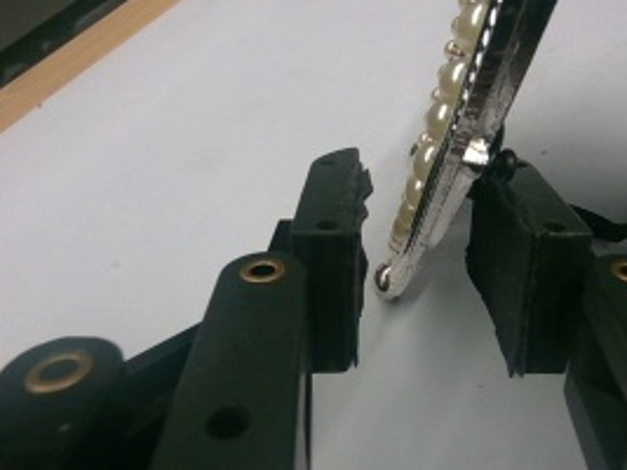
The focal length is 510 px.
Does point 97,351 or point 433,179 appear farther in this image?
point 433,179

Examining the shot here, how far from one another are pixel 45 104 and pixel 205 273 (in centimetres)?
18.3

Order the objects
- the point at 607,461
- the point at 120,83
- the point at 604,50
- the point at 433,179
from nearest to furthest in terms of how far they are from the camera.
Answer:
the point at 607,461 < the point at 433,179 < the point at 604,50 < the point at 120,83

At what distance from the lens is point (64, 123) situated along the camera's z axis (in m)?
0.29

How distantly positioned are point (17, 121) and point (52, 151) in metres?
0.05

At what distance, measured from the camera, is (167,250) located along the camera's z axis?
0.685ft

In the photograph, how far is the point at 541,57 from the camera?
21.4cm

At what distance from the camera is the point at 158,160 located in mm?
247

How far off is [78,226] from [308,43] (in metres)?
0.14

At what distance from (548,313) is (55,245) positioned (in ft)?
0.69

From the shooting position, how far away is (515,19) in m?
0.07

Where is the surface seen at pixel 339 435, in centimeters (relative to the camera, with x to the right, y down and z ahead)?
(0.8, 5.6, 14.3)

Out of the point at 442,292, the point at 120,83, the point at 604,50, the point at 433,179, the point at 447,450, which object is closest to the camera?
the point at 433,179

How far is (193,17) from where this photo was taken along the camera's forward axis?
13.02 inches

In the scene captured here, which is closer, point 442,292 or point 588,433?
point 588,433

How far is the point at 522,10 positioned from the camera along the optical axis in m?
0.07

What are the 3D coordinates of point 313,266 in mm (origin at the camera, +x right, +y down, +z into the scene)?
(0, 5, 83)

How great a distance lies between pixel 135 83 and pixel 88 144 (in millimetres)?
49

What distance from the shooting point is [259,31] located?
0.30 meters

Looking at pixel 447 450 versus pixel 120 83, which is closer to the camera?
pixel 447 450

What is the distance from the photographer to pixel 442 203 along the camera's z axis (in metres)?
0.10

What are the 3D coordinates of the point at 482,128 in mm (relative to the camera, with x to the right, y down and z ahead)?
(30, -19, 86)

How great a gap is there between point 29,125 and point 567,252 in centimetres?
30.3
